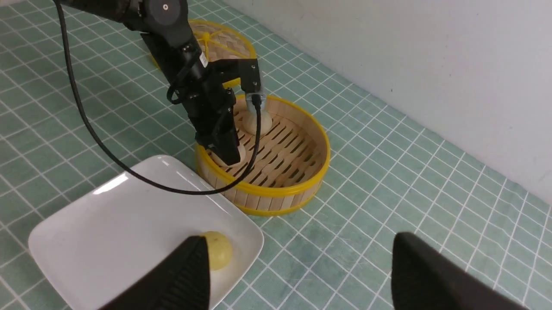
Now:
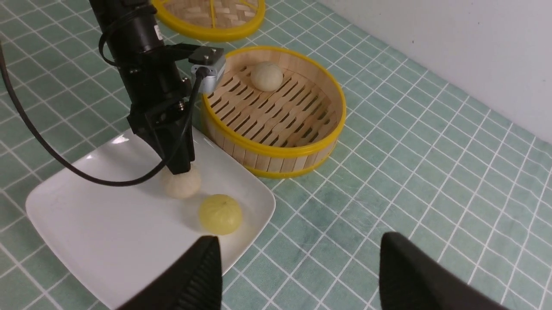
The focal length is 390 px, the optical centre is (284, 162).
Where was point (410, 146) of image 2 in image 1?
[390, 186]
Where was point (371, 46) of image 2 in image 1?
[354, 94]
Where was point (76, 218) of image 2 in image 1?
[75, 254]
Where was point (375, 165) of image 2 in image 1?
[357, 204]
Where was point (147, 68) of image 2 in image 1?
moved
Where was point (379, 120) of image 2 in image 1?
[361, 162]
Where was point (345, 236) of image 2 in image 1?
[329, 271]
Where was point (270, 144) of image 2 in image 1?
[259, 184]
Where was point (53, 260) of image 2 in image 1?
[51, 294]
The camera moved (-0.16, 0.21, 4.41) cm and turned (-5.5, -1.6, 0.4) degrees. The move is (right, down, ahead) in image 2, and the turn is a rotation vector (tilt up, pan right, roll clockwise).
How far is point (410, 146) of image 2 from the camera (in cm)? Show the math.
Same point in image 1: (390, 186)
Lens distortion: small
Without the rotation = (390, 186) rotated by (5.5, 1.6, -0.4) degrees = (402, 148)
Disparity in x = 402 − 410 = -8 px, too small to triangulate
Depth ≈ 68.2 cm
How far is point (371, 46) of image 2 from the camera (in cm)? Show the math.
Same point in image 1: (354, 94)
Lens distortion: small
Without the rotation = (354, 94) rotated by (5.5, 1.6, -0.4) degrees = (366, 54)
Disparity in y = 54 − 46 = 8 px, too small to triangulate
Depth ≈ 84.1 cm
